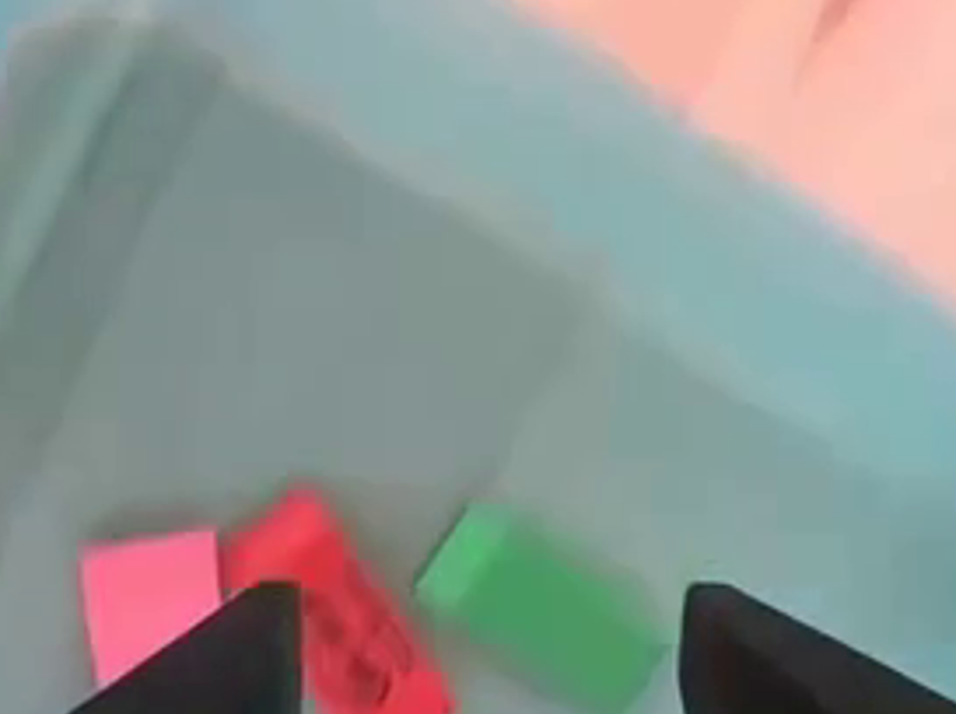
### Do you know how wide the green eraser located at (506, 586) is?
about 2.4 cm

### Where along the depth axis is the green eraser located at (506, 586), counting from the camera?
about 20.8 cm

